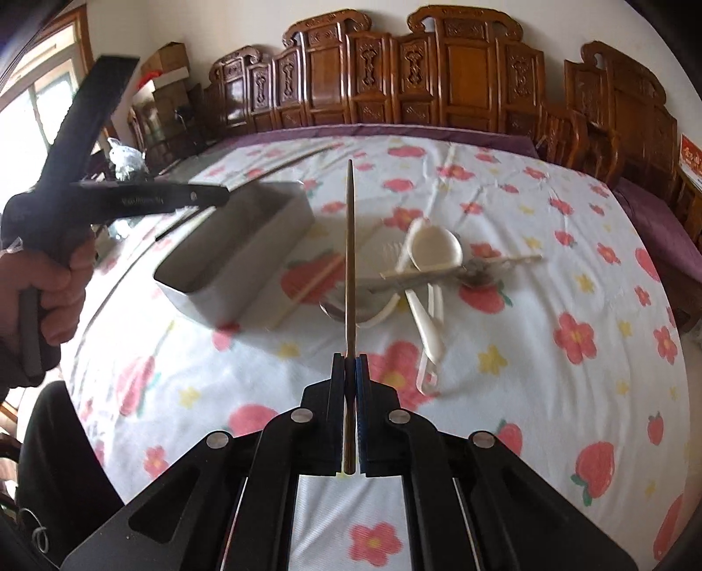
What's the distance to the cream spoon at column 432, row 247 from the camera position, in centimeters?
Maybe 26.5 cm.
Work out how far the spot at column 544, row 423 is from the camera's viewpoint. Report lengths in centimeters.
It's roughly 14.9 cm from the lens.
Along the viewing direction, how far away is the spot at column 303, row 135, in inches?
Looks like 43.2 in.
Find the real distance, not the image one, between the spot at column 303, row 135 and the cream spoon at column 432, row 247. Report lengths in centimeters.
Straight line: 113.0 cm.
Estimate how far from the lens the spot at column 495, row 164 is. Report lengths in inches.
Approximately 17.0 in.
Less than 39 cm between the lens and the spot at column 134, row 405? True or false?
true
